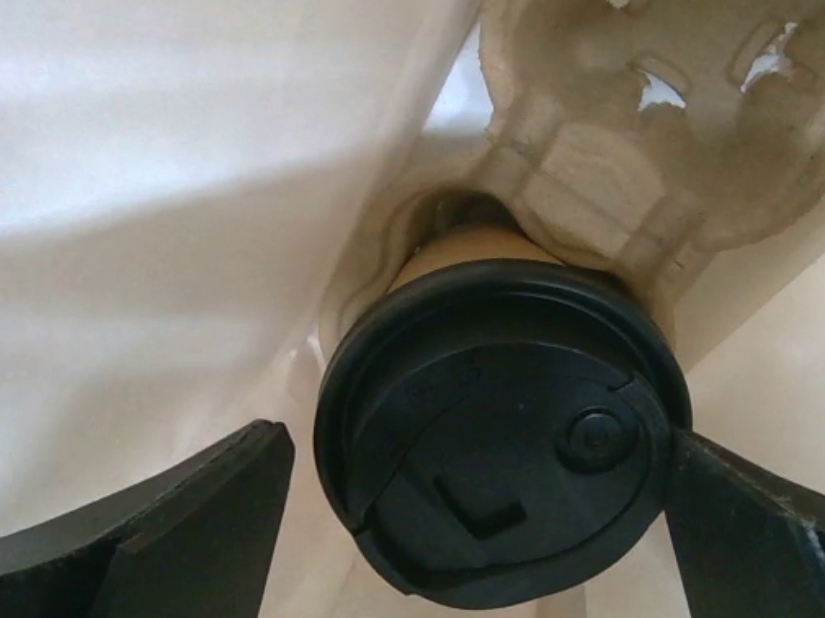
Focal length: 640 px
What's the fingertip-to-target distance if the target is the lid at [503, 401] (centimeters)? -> 1.9 centimeters
